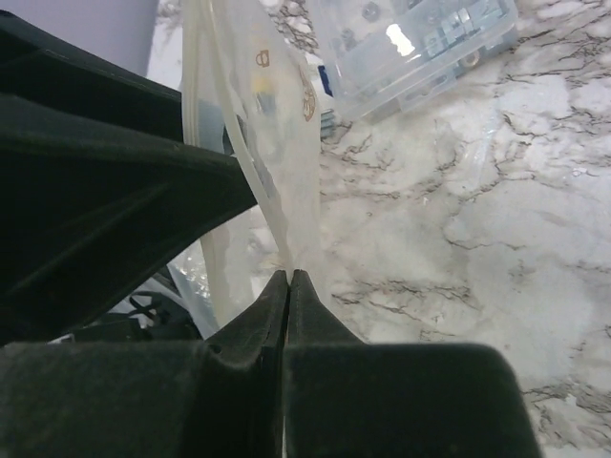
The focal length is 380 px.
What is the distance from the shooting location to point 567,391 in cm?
23.9

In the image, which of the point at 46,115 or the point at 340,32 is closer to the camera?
the point at 46,115

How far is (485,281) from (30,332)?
26.6 cm

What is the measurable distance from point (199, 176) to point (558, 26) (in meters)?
0.269

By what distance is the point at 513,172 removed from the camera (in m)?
0.261

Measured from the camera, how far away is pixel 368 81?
0.325 meters

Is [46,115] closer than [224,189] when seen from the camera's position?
Yes

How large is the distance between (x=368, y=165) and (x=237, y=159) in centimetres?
23.2

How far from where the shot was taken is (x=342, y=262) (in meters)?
0.347

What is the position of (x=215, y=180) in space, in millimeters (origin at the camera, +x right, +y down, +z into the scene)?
(-28, -15, 111)

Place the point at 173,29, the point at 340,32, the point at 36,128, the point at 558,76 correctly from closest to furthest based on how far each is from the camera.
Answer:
the point at 36,128, the point at 558,76, the point at 340,32, the point at 173,29

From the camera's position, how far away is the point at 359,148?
13.27 inches

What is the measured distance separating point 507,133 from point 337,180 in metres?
0.145

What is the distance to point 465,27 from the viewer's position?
276 mm

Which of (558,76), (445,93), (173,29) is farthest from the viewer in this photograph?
(173,29)

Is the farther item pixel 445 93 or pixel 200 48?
pixel 445 93

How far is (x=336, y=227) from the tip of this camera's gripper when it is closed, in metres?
0.206

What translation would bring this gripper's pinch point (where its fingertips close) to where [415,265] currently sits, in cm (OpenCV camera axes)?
(9.3, 0.8, 15.4)

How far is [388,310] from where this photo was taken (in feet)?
1.043

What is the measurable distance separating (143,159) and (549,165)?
0.255 m

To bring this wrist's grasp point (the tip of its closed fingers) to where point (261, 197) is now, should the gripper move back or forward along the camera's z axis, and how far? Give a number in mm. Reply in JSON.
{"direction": "back", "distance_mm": 27}

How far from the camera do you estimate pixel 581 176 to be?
9.30 inches

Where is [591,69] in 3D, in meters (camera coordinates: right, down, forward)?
(0.179, -0.102, 0.234)

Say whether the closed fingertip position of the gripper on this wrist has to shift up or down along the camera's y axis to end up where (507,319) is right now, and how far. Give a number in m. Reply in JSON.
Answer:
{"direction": "down", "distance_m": 0.042}

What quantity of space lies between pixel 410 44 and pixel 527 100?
10.3 cm

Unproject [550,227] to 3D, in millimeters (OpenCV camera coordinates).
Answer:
(161, -2, 247)

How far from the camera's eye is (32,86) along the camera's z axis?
0.105 meters
